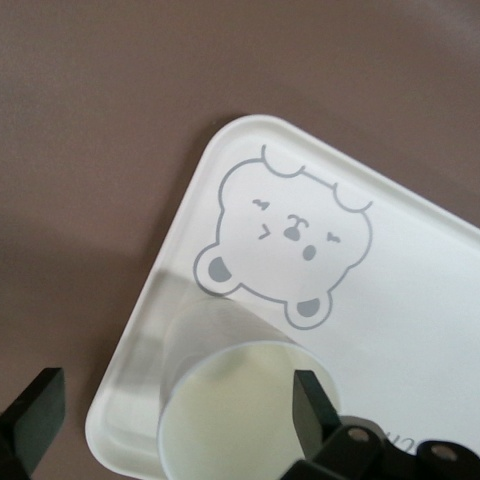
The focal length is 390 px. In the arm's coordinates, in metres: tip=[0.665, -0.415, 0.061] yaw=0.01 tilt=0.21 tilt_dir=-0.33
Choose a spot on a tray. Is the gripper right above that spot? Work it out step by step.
Tray: pixel (401, 295)
Spot straight below the gripper: (168, 349)
Gap right in the image ≈ 0.155 m
Gap up in the image ≈ 0.012 m
Image right, in the arm's axes = (cos(yaw), sin(yaw)) = (cos(0.01), sin(0.01)) = (1.000, 0.010)
Image up, in the arm's axes = (-sin(yaw), cos(yaw)) = (-0.010, 1.000)
Move = gap right * image right + gap up * image up = 0.155 * (1.000, 0.010) + 0.012 * (-0.010, 1.000) = (0.155, 0.014) m
New position = tip + move = (0.665, -0.415) + (0.155, 0.014) = (0.820, -0.401) m
Length of the move = sqrt(0.155^2 + 0.014^2) = 0.156 m
Lined up (within 0.02 m)? 0.156 >= 0.02, so no
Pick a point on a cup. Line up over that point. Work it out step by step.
Cup: pixel (225, 425)
Spot straight below the gripper: (168, 349)
Gap right in the image ≈ 0.027 m
Gap up in the image ≈ -0.035 m
Image right, in the arm's axes = (cos(yaw), sin(yaw)) = (cos(0.01), sin(0.01)) = (1.000, 0.010)
Image up, in the arm's axes = (-sin(yaw), cos(yaw)) = (-0.010, 1.000)
Move = gap right * image right + gap up * image up = 0.027 * (1.000, 0.010) + (-0.035) * (-0.010, 1.000) = (0.027, -0.035) m
New position = tip + move = (0.665, -0.415) + (0.027, -0.035) = (0.692, -0.450) m
Length of the move = sqrt(0.027^2 + (-0.035)^2) = 0.044 m
Lined up to begin with (within 0.02 m)? 0.044 >= 0.02, so no
